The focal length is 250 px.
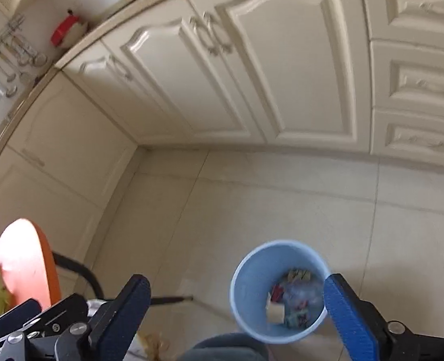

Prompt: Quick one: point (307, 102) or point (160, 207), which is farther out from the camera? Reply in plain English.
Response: My answer is point (160, 207).

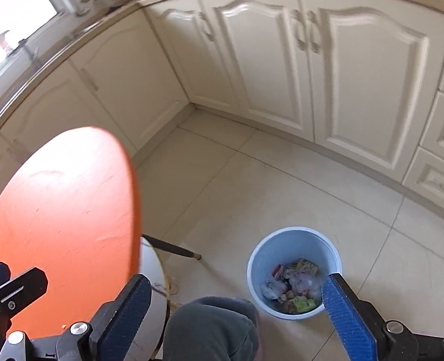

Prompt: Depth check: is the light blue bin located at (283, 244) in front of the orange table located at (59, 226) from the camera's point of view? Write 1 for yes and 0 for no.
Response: 0

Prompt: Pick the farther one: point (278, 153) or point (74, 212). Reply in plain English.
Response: point (278, 153)

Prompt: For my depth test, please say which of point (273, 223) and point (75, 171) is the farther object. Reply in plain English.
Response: Point (273, 223), I'd say.

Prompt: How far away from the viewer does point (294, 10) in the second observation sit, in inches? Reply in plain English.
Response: 22.1 in.

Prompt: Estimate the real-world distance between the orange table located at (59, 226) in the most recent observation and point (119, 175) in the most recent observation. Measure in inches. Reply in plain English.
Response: It's about 4.3 in.

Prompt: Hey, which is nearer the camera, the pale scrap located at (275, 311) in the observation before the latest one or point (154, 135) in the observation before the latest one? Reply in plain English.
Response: That's the pale scrap located at (275, 311) in the observation before the latest one.

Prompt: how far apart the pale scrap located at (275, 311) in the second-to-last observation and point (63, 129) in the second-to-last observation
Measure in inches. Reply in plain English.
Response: Around 45.7 in, point to point.

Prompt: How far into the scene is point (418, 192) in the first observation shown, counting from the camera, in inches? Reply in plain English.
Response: About 26.6 in.

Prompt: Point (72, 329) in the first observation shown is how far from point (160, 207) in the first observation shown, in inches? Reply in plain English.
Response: About 44.6 in apart.

